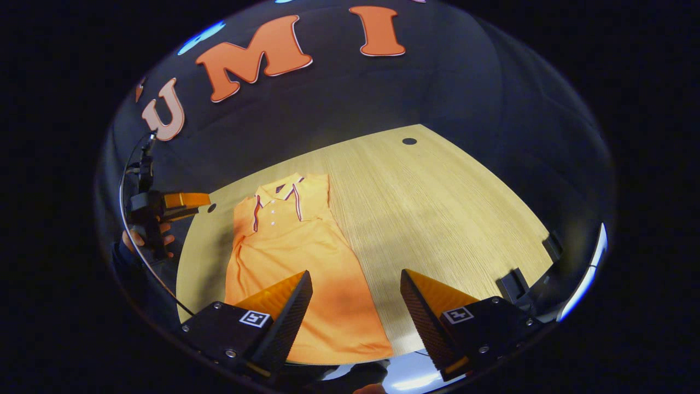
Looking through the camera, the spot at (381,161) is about 20.4 in away.
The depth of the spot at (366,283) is 10.6 in.
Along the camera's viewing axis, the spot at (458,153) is 18.5 in out.
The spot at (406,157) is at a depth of 20.1 in.
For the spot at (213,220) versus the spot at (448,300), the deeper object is the spot at (213,220).
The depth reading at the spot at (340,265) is 12.0 in.
